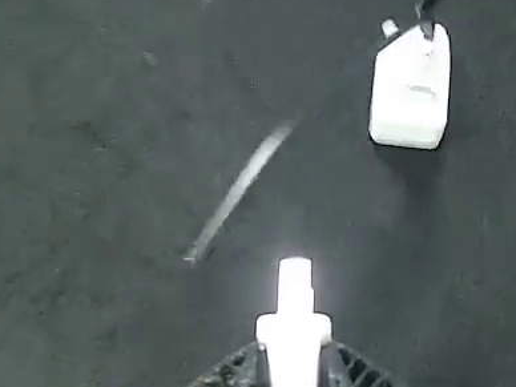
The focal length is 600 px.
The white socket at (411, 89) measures three centimetres across.
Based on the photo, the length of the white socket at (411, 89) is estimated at five centimetres.
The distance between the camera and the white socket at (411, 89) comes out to twenty-three centimetres.
